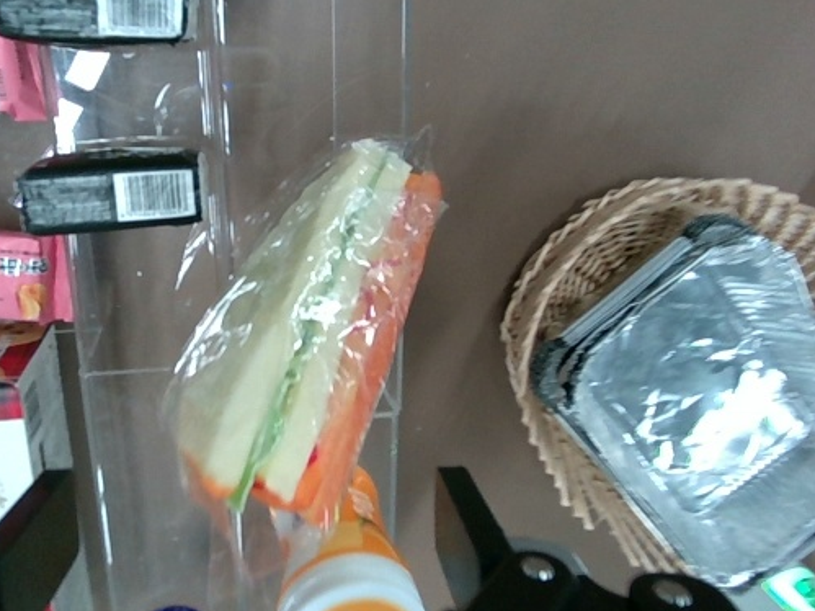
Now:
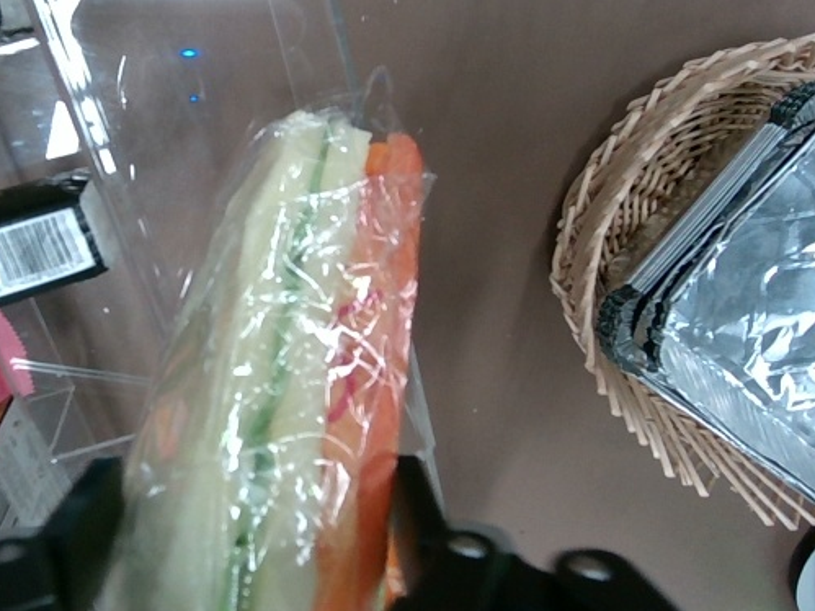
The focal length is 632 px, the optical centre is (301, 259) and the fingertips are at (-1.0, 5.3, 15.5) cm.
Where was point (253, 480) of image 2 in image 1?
[306, 338]
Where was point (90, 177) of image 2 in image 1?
[199, 153]
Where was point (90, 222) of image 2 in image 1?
[201, 183]
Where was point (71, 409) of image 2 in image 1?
[98, 344]
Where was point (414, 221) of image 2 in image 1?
[429, 227]
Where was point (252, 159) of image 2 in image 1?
[330, 162]
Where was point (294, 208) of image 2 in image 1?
[359, 193]
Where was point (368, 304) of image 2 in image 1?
[391, 264]
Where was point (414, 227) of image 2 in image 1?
[428, 232]
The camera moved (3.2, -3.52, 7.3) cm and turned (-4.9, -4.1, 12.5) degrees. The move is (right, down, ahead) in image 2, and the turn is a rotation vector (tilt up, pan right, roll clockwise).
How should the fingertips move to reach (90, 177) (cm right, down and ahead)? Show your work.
Match in image 1: (199, 153)
Lens distortion: small
Without the rotation = (199, 153) rotated by (4.9, 4.1, -12.5) degrees = (217, 118)
Disparity in x = 217 - 90 = 127 px
Pixels from centre = 217 - 301 = -84 px
Depth = (focal length * move right - pixels from centre * move ahead) / disparity = (632 * 3.2 - (-84) * 7.3) / 127 = (2022.4 - (-613.2)) / 127 = 2635.6 / 127 = 20.8 cm
Right of the camera = (x - centre x) * depth / focal length = (90 - 301) * 20.8 / 632 = -6.9 cm
Down from the camera = (y - centre y) * depth / focal length = (177 - 259) * 20.8 / 632 = -2.7 cm
Offset = (right, down, depth) - fingertips = (-6.9, -2.7, 20.8) - (-1.0, 5.3, 15.5) = (-5.9, -8.0, 5.3) cm
Between the fingers? no
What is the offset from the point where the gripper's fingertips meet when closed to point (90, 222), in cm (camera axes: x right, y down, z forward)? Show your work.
Match in image 1: (201, 183)
Lens distortion: small
Without the rotation = (201, 183) rotated by (4.9, 4.1, -12.5) degrees = (226, 148)
Disparity in x = 226 - 90 = 136 px
Pixels from centre = 226 - 301 = -75 px
Depth = (focal length * move right - pixels from centre * move ahead) / disparity = (632 * 3.2 - (-75) * 7.3) / 136 = (2022.4 - (-547.5)) / 136 = 2569.9 / 136 = 18.9 cm
Right of the camera = (x - centre x) * depth / focal length = (90 - 301) * 18.9 / 632 = -6.3 cm
Down from the camera = (y - centre y) * depth / focal length = (222 - 259) * 18.9 / 632 = -1.1 cm
Offset = (right, down, depth) - fingertips = (-6.3, -1.1, 18.9) - (-1.0, 5.3, 15.5) = (-5.3, -6.4, 3.4) cm
Between the fingers? no
